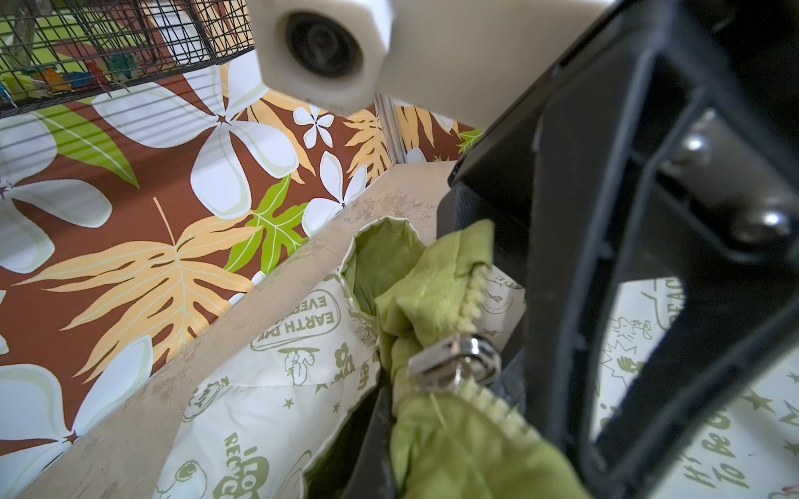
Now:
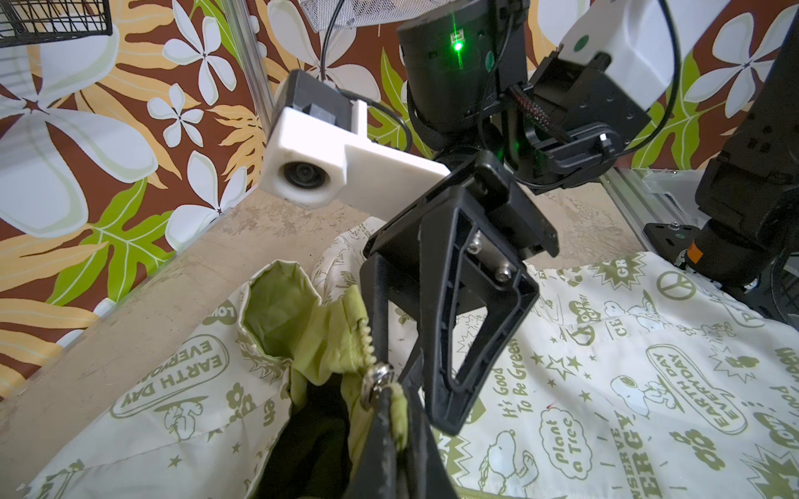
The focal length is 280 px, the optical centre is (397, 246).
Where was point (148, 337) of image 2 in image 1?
[281, 303]
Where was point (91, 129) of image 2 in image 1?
[256, 135]
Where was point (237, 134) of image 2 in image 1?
[360, 135]
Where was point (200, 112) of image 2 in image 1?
[331, 117]
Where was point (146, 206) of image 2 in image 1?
[289, 197]
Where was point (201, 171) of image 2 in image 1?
[330, 169]
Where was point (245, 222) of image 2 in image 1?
[362, 212]
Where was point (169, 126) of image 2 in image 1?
[308, 130]
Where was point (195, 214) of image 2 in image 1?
[324, 207]
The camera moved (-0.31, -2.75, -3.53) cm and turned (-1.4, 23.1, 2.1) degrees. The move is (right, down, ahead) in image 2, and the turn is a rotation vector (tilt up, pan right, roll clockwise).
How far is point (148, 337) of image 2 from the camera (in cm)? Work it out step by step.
In image 1: (281, 303)
Lens distortion: small
Corrected for the turn = (281, 303) rotated by (1.4, -23.1, -2.1) degrees = (116, 321)
Disparity in x = 116 - 148 = -32 px
Pixels from centre = 116 - 397 = -281 px
Depth = (focal length × move right - pixels from centre × move ahead) / disparity = (280 × (-0.31) - (-281) × (-3.53)) / (-32) = (-86.8 - 991.93) / (-32) = -1078.73 / (-32) = 33.7 cm
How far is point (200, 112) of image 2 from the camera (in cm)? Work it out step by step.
In image 1: (331, 117)
Lens distortion: small, but non-square pixels can throw off triangulation
Estimated depth ≈ 51.6 cm
